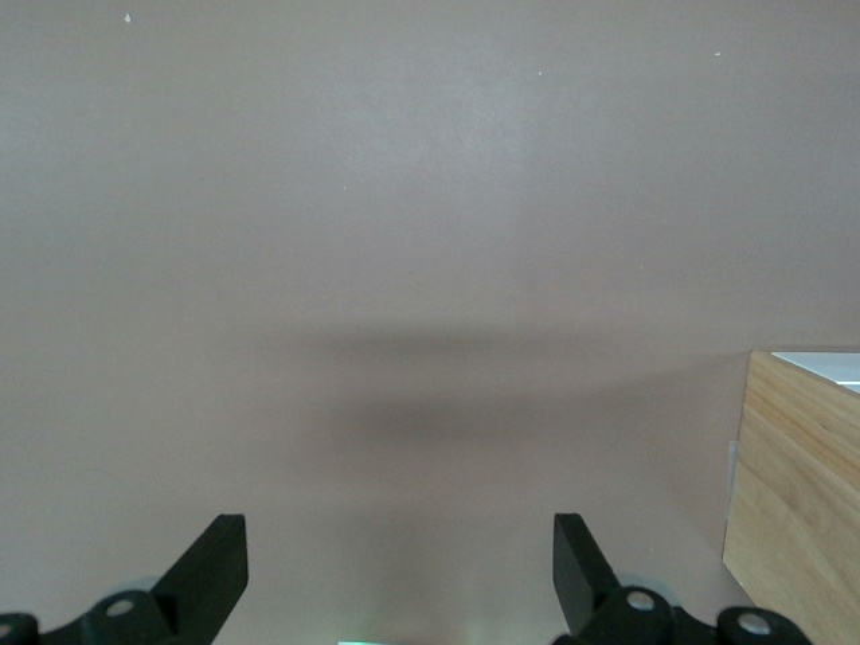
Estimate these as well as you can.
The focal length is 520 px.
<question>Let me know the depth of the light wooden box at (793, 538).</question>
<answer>The light wooden box at (793, 538) sits about 18.9 in away.</answer>
